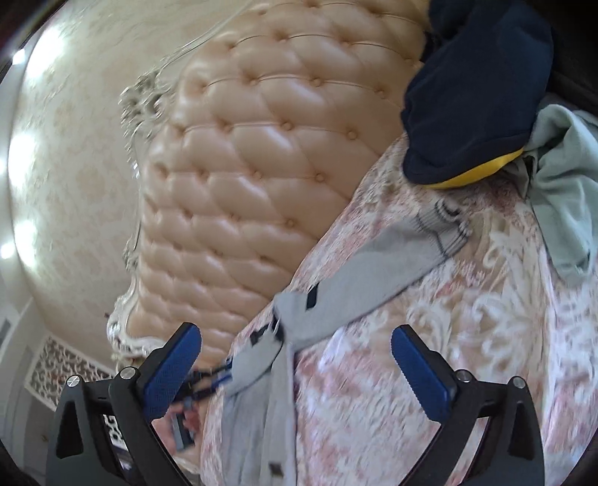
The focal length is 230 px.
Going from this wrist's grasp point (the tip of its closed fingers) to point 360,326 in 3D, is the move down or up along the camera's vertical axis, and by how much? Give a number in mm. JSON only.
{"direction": "down", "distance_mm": 44}

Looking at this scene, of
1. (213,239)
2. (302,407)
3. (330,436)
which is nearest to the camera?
(330,436)

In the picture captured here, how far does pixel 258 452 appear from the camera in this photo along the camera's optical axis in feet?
0.96

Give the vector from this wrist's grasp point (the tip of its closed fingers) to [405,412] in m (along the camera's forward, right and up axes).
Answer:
(0.016, 0.091, -0.094)

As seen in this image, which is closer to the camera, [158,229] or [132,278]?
[158,229]

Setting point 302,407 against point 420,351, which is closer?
point 420,351

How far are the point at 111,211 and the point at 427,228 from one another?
1219 mm

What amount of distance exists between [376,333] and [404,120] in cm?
33.2

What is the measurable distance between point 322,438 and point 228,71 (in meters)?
0.72

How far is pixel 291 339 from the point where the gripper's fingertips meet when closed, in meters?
0.25

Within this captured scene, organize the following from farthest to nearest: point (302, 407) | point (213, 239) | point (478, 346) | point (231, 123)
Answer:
point (213, 239)
point (231, 123)
point (302, 407)
point (478, 346)

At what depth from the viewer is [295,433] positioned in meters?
0.24

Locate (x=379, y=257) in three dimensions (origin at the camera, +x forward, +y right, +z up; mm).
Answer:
(274, 104, 1)

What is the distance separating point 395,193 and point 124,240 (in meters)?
1.17

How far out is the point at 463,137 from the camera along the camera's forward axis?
15.4 cm

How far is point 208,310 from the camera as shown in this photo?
821mm

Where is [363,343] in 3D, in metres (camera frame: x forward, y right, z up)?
(0.235, 0.074, -0.094)

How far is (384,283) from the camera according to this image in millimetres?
247

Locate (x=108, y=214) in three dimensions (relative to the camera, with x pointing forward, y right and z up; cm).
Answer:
(83.1, -92.2, 21.6)

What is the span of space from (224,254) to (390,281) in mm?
528

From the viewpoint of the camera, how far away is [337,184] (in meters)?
0.52

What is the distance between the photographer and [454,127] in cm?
16.8

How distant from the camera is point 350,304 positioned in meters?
0.28

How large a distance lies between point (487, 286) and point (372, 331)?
0.13 meters

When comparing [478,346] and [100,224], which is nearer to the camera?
[478,346]

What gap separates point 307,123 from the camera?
0.46 m

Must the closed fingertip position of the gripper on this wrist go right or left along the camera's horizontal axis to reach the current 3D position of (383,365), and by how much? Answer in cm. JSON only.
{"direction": "right", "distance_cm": 8.3}
